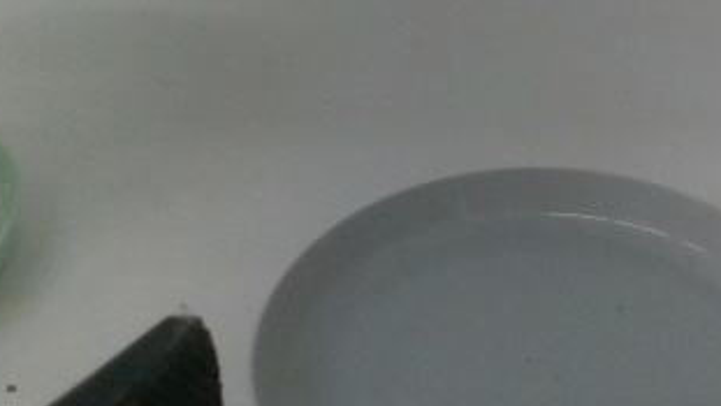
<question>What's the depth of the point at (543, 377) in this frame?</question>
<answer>345 mm</answer>
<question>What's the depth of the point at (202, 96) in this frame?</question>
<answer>508 mm</answer>
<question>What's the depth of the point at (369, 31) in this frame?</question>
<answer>560 mm</answer>
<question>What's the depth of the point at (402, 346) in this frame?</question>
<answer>359 mm</answer>
